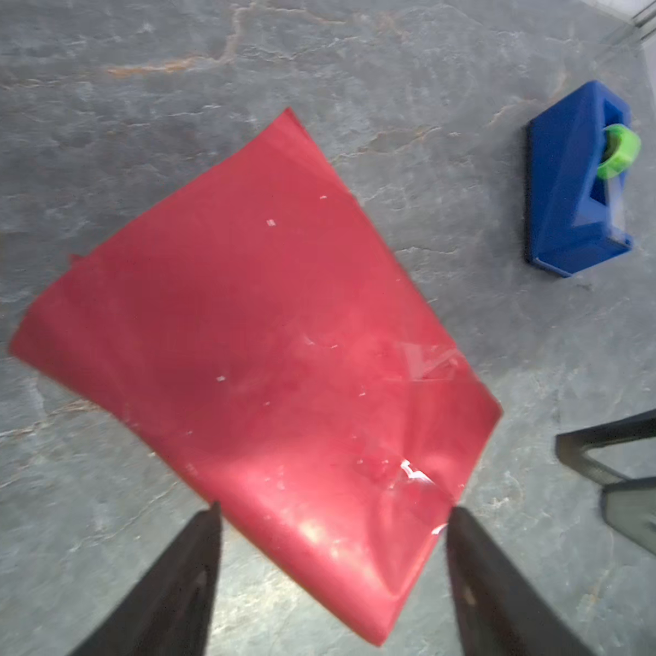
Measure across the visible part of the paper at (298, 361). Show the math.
Physical span ≈ 13.8 cm
Edge pixels: (194, 490), (389, 249)
Span in the image = √((389 - 194)² + (490 - 249)²) = 310 px
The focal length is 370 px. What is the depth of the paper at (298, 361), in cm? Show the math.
Depth = focal length × physical span / span in the image = 370 × 13.8 / 310 = 16.5 cm
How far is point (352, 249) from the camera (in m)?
0.184
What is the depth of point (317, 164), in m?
0.181
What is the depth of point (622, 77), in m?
0.508
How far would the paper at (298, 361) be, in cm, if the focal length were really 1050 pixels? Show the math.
Depth = focal length × physical span / span in the image = 1050 × 13.8 / 310 = 46.7 cm
